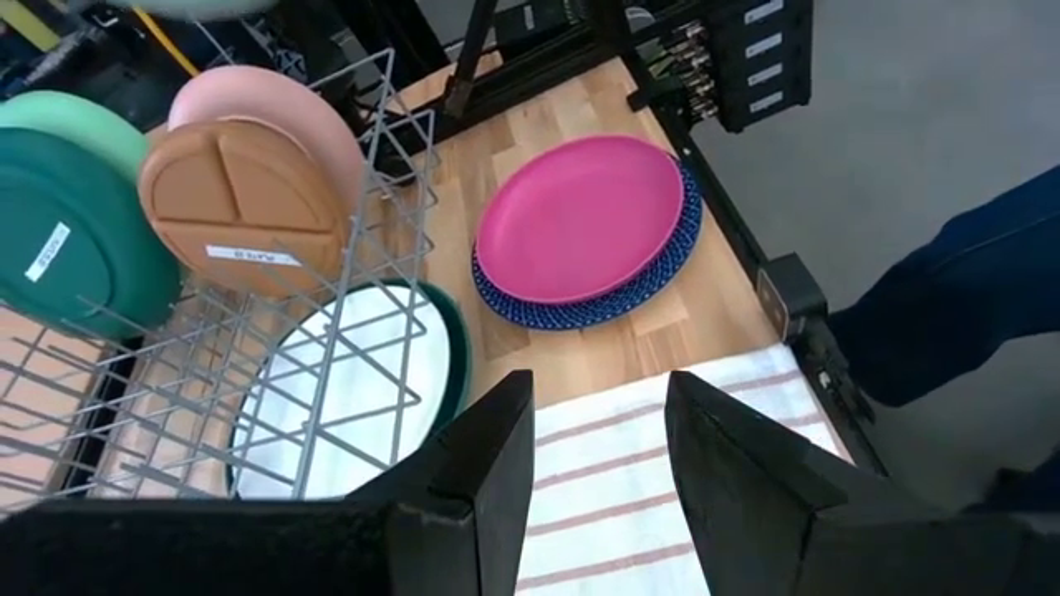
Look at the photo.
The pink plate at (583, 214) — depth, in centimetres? 51.0
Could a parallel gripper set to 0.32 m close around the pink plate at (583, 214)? yep
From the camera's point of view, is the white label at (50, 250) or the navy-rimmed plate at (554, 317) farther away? white label
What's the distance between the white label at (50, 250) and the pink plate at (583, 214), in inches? 22.3
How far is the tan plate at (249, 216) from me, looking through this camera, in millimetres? 500
